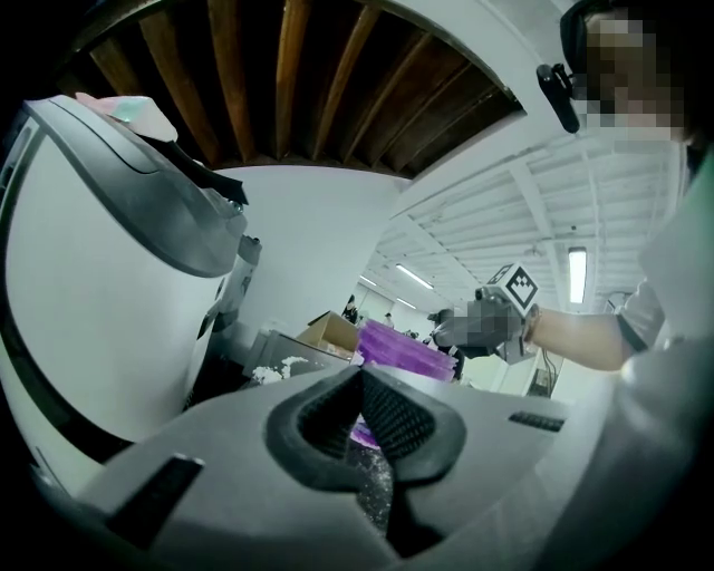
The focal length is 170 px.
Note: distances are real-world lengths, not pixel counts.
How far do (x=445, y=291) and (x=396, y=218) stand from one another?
3.034 metres

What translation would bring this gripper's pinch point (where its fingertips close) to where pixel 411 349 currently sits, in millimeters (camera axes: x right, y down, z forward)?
(59, 30, 88)

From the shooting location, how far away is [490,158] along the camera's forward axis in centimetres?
87.3

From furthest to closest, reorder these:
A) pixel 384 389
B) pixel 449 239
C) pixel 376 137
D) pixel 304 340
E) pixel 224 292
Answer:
pixel 449 239 → pixel 376 137 → pixel 304 340 → pixel 224 292 → pixel 384 389

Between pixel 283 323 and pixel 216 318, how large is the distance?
470 millimetres

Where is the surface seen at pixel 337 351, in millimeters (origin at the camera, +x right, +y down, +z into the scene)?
(-118, 407, 955)

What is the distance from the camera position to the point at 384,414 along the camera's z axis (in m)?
0.079

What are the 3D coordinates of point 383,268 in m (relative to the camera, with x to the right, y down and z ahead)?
(0.711, -0.424, 4.569)

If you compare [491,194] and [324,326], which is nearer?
[324,326]

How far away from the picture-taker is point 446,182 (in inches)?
51.30

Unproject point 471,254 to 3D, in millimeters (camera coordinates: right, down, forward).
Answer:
(1911, -483, 2489)

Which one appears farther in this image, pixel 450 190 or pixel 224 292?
pixel 450 190

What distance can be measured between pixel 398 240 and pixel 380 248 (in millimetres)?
754

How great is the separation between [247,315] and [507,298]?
1.513m

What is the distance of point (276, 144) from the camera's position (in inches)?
36.64

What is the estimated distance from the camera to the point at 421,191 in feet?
5.169

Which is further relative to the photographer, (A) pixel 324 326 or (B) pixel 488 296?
(A) pixel 324 326

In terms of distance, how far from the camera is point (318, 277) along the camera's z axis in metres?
1.409

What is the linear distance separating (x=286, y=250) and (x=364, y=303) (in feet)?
13.334

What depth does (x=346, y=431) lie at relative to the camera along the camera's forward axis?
3.35 inches

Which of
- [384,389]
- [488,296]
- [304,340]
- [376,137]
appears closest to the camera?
[384,389]

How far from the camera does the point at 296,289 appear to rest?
52.84 inches

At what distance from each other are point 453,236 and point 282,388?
9.309 feet

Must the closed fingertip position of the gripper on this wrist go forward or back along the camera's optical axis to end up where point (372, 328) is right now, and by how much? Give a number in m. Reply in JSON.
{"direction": "forward", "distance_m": 0.128}

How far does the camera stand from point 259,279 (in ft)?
3.979

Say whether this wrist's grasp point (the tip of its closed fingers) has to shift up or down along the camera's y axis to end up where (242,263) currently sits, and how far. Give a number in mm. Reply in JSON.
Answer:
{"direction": "up", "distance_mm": 153}

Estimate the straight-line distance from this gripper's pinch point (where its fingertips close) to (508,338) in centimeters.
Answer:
25.8
